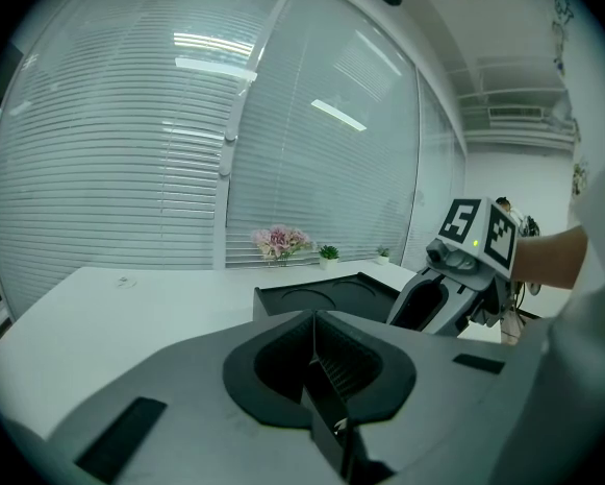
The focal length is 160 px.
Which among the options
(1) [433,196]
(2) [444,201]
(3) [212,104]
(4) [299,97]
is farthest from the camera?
(2) [444,201]

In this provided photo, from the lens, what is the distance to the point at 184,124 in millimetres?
297

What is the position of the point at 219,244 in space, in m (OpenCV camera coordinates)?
(-0.235, 0.007, 0.417)

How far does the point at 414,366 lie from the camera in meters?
0.041

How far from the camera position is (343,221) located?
0.632m

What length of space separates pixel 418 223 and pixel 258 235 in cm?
110.2

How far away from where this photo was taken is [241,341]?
0.212 feet

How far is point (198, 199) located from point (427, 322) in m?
0.517

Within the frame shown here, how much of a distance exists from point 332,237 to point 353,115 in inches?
21.04

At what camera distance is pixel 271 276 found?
442 millimetres

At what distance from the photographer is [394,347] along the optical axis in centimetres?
5.5

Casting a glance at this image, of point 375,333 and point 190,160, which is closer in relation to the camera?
point 375,333

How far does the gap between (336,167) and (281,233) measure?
13.37 inches

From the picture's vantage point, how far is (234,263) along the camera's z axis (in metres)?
0.460

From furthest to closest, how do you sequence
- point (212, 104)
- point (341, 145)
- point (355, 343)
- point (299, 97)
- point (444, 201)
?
point (444, 201) → point (341, 145) → point (299, 97) → point (212, 104) → point (355, 343)

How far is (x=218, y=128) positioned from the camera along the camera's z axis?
0.340m

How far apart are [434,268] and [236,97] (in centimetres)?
59.7

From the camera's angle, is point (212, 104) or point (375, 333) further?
point (212, 104)

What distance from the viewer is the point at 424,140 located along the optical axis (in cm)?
84.5

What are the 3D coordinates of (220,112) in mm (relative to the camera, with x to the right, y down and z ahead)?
(-230, -355, 328)

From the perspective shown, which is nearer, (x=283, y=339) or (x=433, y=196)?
(x=283, y=339)

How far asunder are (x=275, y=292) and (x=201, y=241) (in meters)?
0.298

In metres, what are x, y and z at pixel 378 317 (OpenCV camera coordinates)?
(0.115, 0.116, 0.213)
